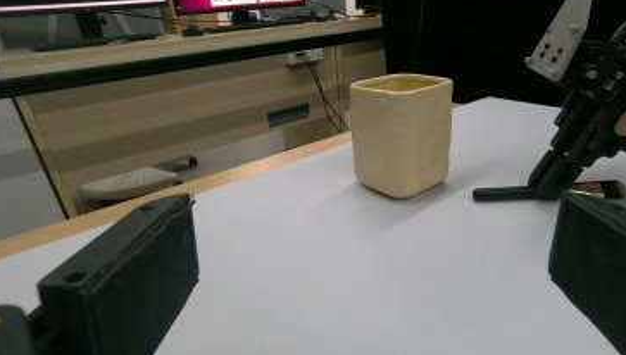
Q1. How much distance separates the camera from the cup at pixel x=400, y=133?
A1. Around 338 mm

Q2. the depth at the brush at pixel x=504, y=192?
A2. Around 352 mm

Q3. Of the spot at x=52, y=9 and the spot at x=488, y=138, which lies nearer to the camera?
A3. The spot at x=488, y=138

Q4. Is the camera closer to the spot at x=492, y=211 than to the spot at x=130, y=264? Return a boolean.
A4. False

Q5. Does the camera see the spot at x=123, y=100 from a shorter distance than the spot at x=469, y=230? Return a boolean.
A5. False

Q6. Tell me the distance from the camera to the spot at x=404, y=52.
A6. Around 1509 mm

